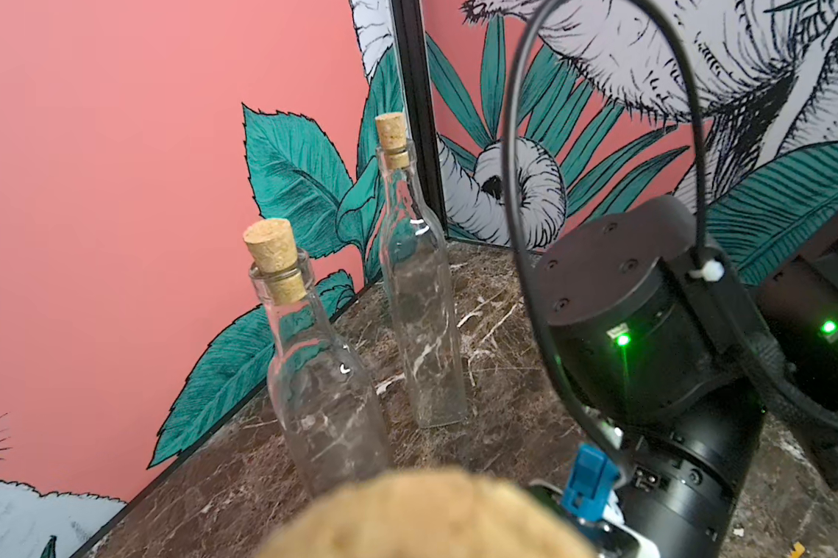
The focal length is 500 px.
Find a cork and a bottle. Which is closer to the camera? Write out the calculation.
Cork: at (269, 240), depth ≈ 22.5 cm
Bottle: at (412, 234), depth ≈ 38.8 cm
Depths: 22.5 < 38.8
Answer: cork
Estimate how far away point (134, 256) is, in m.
0.469
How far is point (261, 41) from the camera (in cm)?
55.2
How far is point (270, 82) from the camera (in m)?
0.569
